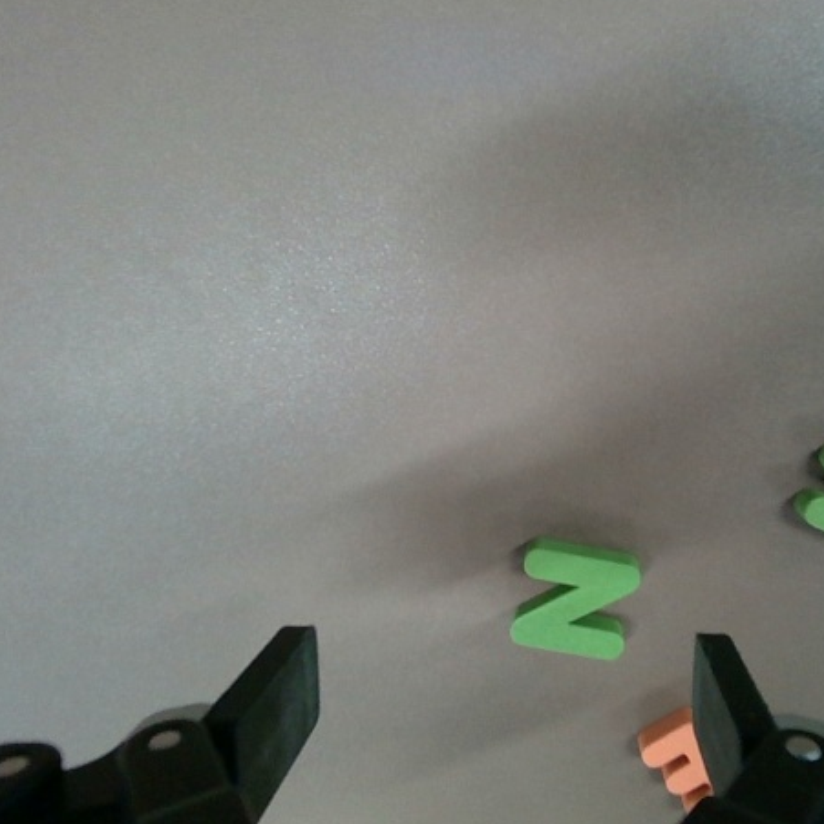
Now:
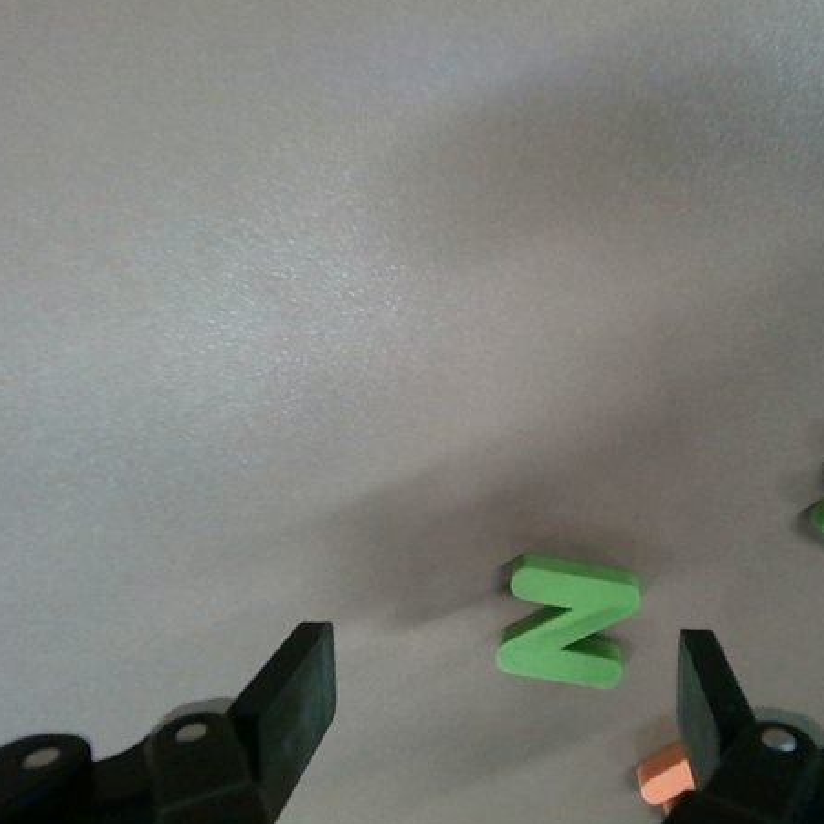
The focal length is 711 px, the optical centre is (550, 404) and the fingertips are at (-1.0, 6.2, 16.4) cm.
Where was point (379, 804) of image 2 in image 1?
[399, 766]
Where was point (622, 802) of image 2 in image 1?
[624, 767]
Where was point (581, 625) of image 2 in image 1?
[587, 602]
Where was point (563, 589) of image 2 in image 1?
[571, 569]
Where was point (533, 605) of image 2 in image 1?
[544, 584]
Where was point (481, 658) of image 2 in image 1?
[496, 632]
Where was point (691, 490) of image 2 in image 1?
[686, 480]
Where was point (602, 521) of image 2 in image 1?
[606, 508]
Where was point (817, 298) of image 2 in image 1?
[798, 308]
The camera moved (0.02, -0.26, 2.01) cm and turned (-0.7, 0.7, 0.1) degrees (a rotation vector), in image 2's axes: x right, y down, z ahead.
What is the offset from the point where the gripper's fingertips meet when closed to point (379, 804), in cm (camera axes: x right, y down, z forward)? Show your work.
In image 1: (399, 766)
Lens distortion: small
Without the rotation = (399, 766) rotated by (0.7, -0.7, -0.1) degrees = (391, 756)
Disparity in y = 756 − 804 = -48 px
Pixels from centre = 756 − 404 = 352 px
Depth = (focal length × move down − pixels from centre × move ahead) ÷ disparity = (711 × (-0.26) − 352 × 2.01) ÷ (-48) = (-184.86 − 707.52) ÷ (-48) = -892.38 ÷ (-48) = 18.6 cm
Right of the camera = (x − centre x) × depth ÷ focal length = (379 − 550) × 18.6 ÷ 711 = -4.5 cm
Down from the camera = (y − centre y) × depth ÷ focal length = (804 − 404) × 18.6 ÷ 711 = 10.5 cm
From the fingertips = (right, down, depth) − fingertips = (-4.5, 10.5, 18.6) − (-1.0, 6.2, 16.4) = (-3.5, 4.3, 2.2) cm
Between the fingers? no
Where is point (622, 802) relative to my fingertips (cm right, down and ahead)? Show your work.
In image 1: (624, 767)
Lens distortion: small
Without the rotation = (624, 767) rotated by (0.7, -0.7, -0.1) degrees = (615, 756)
Disparity in y = 756 − 802 = -46 px
Pixels from centre = 756 − 404 = 352 px
Depth = (focal length × move down − pixels from centre × move ahead) ÷ disparity = (711 × (-0.26) − 352 × 2.01) ÷ (-46) = (-184.86 − 707.52) ÷ (-46) = -892.38 ÷ (-46) = 19.4 cm
Right of the camera = (x − centre x) × depth ÷ focal length = (622 − 550) × 19.4 ÷ 711 = 2.0 cm
Down from the camera = (y − centre y) × depth ÷ focal length = (802 − 404) × 19.4 ÷ 711 = 10.9 cm
From the fingertips = (right, down, depth) − fingertips = (2.0, 10.9, 19.4) − (-1.0, 6.2, 16.4) = (3.0, 4.7, 3.0) cm
Between the fingers? no
